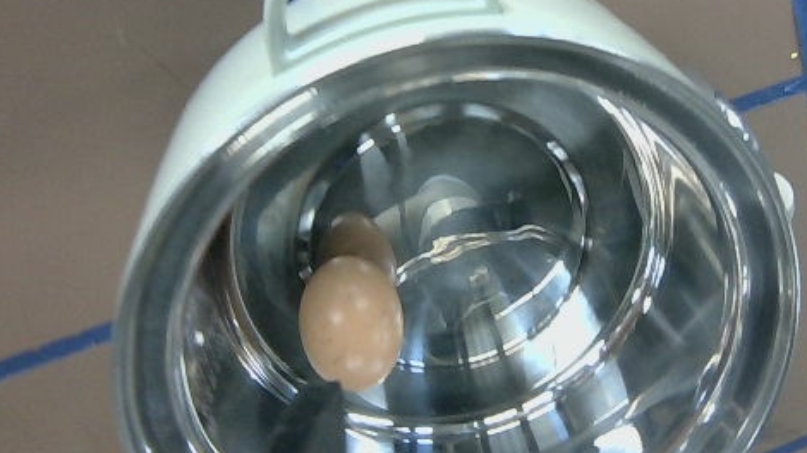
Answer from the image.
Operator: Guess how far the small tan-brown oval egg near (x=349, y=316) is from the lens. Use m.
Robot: ~0.309 m
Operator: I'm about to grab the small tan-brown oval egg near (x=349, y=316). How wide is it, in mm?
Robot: ~41 mm
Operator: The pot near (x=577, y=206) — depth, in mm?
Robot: ~363 mm
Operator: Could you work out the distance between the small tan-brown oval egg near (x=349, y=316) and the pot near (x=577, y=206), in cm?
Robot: ~11.3 cm
